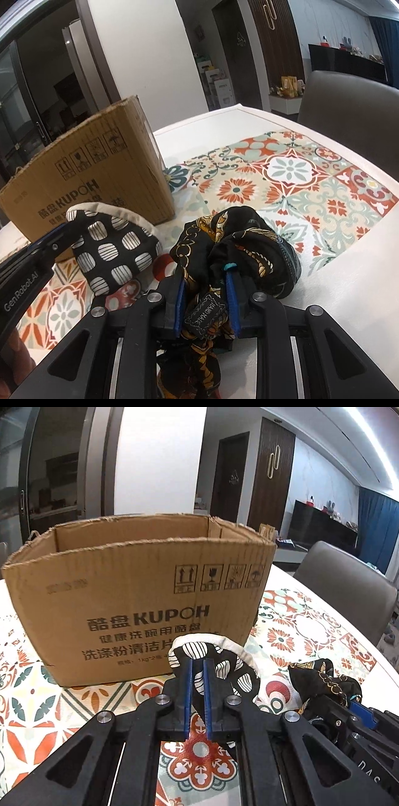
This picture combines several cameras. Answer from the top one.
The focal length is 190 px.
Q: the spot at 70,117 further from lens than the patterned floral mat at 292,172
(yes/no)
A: yes
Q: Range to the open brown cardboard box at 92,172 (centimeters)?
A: It's about 17.3 cm away.
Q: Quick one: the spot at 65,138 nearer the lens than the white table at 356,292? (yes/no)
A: no
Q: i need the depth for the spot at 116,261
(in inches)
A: Around 5.9 in.
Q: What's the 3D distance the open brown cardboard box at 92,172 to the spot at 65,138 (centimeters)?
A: 4.8 cm or so.
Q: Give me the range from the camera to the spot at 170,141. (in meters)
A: 0.481 m or so.
